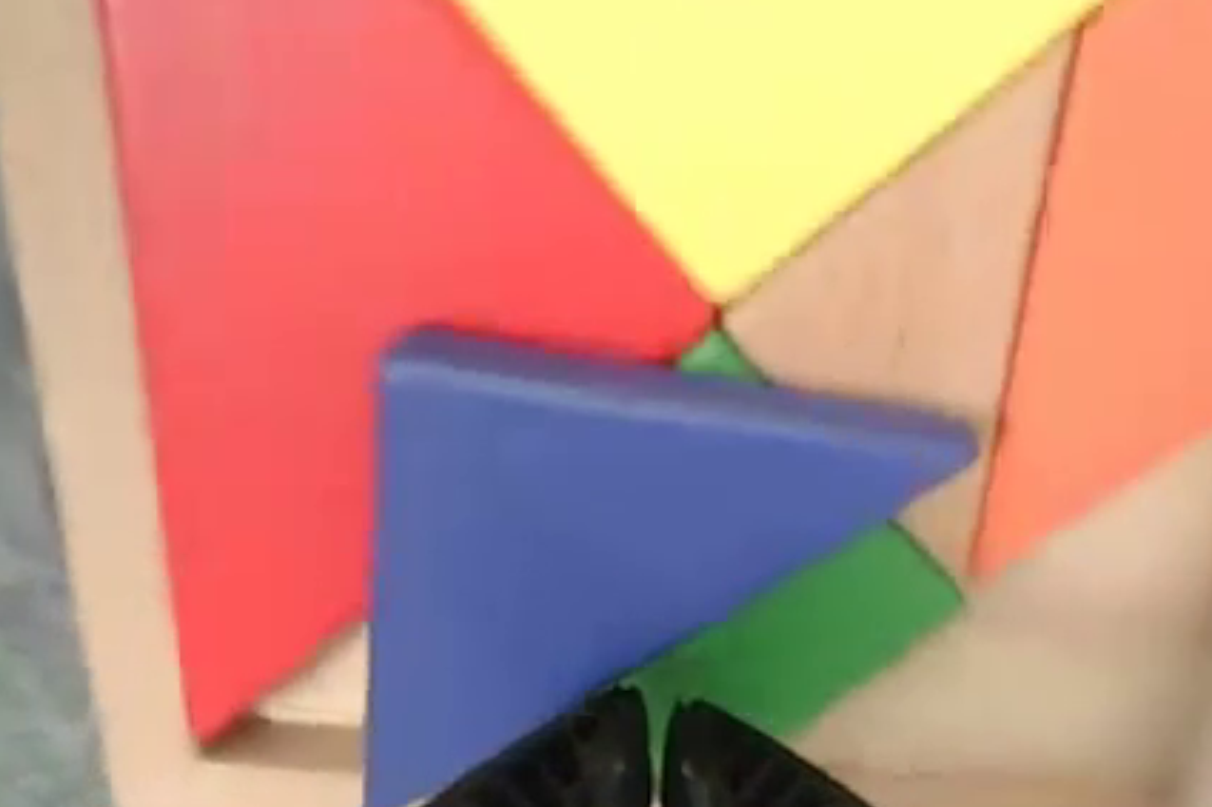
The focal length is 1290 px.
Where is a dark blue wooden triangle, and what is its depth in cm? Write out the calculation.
Location: (583, 548)
Endpoints: (499, 340), (677, 642)
Size in the image = √((677 - 499)² + (642 - 340)²) = 351 px
Real size ≈ 3.4 cm
Distance = focal length × real size / size in the image = 1290 × 3.4 / 351 = 12.5 cm
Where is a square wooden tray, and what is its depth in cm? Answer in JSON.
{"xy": [58, 417], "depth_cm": 11.9}
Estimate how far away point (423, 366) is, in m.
0.110
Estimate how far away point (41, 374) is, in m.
0.117
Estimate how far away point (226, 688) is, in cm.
13.3
